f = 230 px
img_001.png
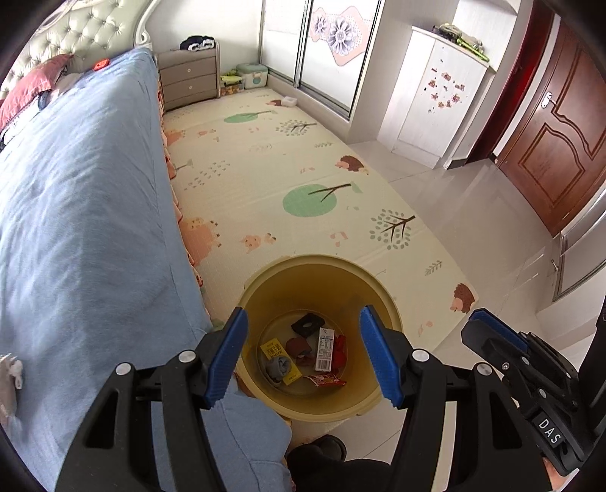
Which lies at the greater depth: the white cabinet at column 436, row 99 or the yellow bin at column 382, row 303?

The white cabinet

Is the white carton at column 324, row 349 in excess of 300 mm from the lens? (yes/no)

Yes

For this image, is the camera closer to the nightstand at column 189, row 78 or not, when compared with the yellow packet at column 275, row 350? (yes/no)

No

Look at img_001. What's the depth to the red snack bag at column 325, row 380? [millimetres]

480 mm

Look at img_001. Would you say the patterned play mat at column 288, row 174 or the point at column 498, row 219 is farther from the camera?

The point at column 498, row 219

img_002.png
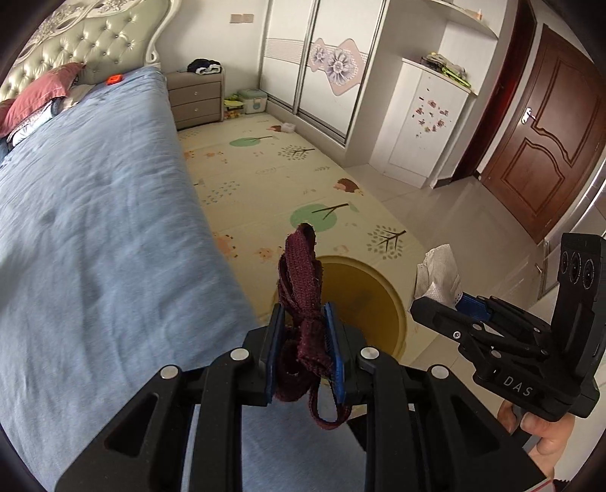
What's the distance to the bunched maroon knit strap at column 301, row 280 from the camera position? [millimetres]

119 mm

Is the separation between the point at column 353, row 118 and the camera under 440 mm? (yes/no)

No

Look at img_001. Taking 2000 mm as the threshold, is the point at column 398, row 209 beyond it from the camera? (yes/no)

No

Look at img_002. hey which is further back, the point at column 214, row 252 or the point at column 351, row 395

The point at column 214, row 252

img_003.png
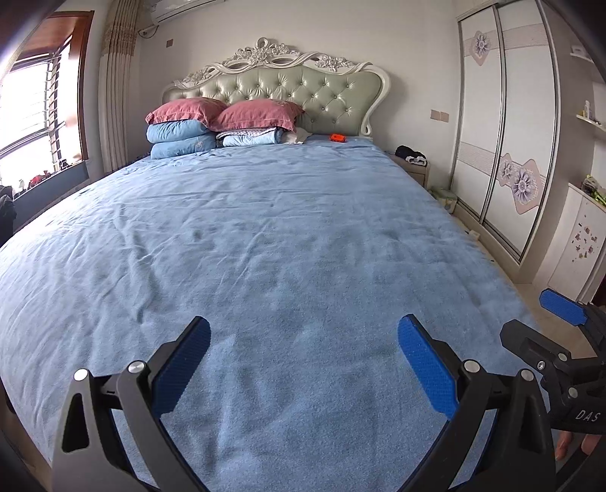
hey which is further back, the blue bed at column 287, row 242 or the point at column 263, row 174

The point at column 263, row 174

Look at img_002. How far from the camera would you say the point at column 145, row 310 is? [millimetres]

138 mm

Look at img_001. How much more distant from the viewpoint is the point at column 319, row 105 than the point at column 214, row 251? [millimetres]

467 mm

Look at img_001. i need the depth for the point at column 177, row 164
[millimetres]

881 mm

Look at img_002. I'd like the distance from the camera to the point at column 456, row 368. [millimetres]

653 mm

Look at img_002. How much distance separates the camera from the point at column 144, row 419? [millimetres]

44 mm

